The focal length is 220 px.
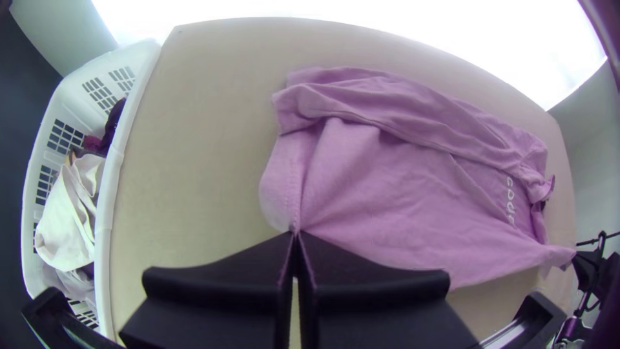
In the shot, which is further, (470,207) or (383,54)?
(383,54)

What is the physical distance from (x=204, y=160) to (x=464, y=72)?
48.5 cm

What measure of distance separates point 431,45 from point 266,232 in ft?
1.606

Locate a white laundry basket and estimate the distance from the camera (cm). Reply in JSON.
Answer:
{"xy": [106, 187], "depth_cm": 21.0}

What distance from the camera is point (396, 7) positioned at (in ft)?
1.276

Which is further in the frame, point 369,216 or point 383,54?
point 383,54

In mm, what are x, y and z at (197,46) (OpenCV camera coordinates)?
(-157, -214, 290)

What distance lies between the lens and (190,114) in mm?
255

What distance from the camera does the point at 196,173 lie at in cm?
23.5

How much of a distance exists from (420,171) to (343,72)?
0.510 ft

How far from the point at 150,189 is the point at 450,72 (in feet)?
1.682

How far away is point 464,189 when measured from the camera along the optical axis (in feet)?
0.756

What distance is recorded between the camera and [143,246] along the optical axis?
0.209m

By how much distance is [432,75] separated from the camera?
0.295m

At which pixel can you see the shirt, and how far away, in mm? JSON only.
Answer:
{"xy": [400, 201], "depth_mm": 212}

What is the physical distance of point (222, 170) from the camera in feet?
0.778

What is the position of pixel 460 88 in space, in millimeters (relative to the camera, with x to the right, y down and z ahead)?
(297, -161, 294)

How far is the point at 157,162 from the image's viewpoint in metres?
0.236

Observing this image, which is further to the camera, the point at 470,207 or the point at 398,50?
the point at 398,50
